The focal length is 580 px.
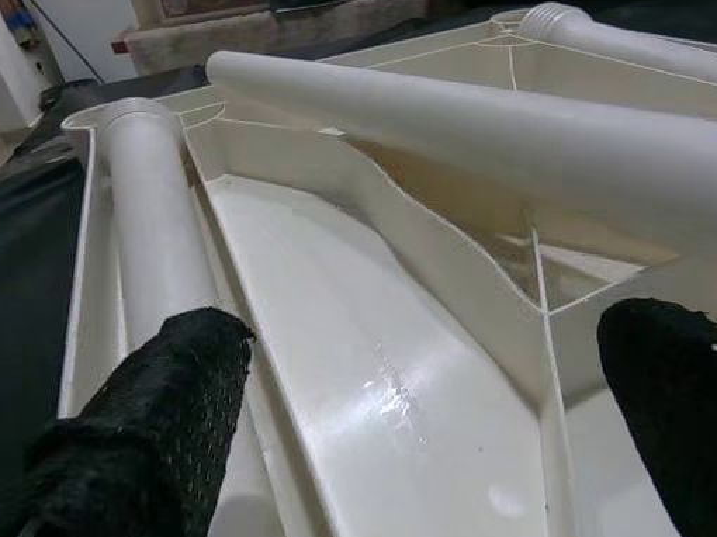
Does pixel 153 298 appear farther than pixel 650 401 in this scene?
Yes

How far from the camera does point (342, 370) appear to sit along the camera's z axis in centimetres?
19.6

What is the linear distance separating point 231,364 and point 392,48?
0.340m

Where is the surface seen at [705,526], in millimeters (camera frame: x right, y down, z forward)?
(44, 33, 71)

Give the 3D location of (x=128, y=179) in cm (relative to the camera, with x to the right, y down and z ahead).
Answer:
(-10.6, -4.1, 27.4)

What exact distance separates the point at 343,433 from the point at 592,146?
0.110 meters

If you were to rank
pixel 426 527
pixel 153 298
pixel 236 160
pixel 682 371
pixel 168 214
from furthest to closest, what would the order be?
1. pixel 236 160
2. pixel 168 214
3. pixel 153 298
4. pixel 426 527
5. pixel 682 371

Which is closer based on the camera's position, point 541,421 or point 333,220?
point 541,421

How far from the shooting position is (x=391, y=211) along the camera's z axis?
0.822 feet

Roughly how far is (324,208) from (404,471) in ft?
0.567

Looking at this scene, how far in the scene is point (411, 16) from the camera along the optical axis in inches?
38.32

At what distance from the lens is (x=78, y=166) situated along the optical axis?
1.393ft

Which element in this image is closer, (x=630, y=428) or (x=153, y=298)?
(x=630, y=428)

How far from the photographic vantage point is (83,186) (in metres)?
0.392

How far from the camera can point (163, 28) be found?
0.951m

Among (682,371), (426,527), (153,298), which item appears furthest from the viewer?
(153,298)

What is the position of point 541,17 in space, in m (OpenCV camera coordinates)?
(0.130, -0.176, 0.403)

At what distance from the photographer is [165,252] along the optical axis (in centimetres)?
21.5

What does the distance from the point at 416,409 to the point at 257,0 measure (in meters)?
0.939

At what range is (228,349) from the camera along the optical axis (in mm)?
95

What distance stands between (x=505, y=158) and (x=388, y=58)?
0.744ft

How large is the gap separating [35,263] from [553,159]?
26.2cm

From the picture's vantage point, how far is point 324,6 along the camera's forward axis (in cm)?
95.3
